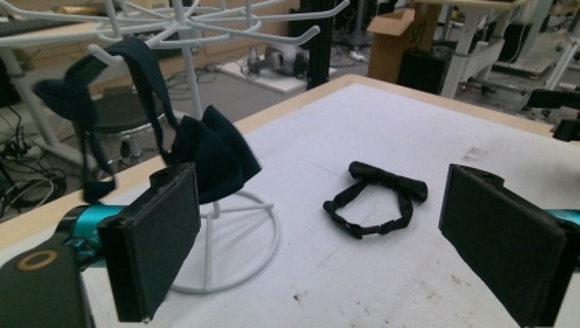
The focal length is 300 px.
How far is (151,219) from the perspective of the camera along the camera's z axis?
6.5 cm

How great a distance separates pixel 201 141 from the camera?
15.9cm

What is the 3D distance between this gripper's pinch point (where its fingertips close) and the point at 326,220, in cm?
22.1

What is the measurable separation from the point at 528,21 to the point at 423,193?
313.7cm

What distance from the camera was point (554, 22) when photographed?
3.117 meters

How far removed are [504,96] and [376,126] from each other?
89.00 inches

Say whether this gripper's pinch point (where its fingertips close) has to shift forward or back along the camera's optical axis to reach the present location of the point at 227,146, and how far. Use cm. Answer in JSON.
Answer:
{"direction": "forward", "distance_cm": 4.3}

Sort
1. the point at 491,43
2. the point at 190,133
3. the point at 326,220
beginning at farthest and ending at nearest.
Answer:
the point at 491,43, the point at 326,220, the point at 190,133

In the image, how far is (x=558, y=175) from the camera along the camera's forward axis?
1.301 ft

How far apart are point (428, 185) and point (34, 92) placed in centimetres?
38.6

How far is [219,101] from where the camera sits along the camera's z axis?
2146 mm

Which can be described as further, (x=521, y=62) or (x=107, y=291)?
(x=521, y=62)

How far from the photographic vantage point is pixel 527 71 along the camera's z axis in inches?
99.01

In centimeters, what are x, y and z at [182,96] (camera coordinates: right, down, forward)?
(-81.1, -51.0, 223.1)

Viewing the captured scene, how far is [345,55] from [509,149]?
2.946 meters

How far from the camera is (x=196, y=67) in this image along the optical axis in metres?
2.685

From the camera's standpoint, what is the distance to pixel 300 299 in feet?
0.820

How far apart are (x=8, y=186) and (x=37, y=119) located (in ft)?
1.137

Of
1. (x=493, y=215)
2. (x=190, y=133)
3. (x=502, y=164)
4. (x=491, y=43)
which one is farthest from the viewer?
(x=491, y=43)

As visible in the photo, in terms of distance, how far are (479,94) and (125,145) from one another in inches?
92.69

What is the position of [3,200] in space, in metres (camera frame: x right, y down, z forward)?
(-1.220, 0.154, 1.255)

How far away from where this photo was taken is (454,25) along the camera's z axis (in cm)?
354.8

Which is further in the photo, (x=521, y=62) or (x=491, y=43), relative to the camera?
(x=521, y=62)

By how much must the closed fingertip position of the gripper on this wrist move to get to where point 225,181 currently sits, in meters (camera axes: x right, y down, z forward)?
(-0.044, 0.002, 0.043)

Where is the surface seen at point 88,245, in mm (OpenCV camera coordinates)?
(-46, 19, 68)

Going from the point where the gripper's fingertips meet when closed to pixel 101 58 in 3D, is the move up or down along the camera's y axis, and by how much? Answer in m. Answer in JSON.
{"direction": "up", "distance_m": 0.051}

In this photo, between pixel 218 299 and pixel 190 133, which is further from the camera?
pixel 218 299
